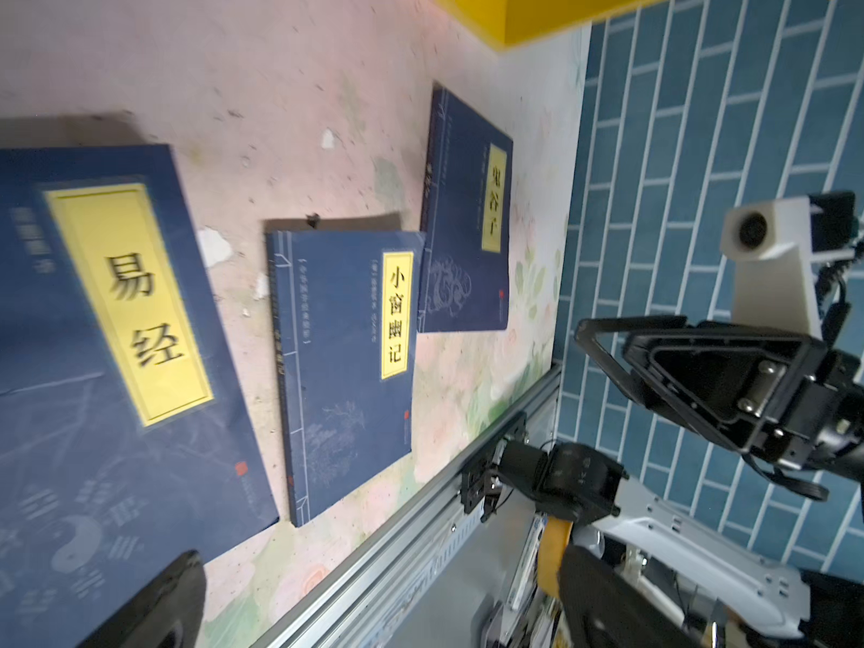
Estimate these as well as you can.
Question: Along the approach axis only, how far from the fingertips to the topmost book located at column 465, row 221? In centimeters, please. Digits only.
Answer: 28.5

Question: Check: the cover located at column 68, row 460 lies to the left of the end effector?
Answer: yes

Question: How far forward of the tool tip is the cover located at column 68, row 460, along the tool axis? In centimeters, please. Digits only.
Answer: 4.6

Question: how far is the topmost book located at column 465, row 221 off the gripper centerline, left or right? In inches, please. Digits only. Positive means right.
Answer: 3.0

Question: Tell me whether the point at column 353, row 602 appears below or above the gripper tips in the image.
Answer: below

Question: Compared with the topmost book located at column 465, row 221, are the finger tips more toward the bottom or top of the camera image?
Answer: bottom

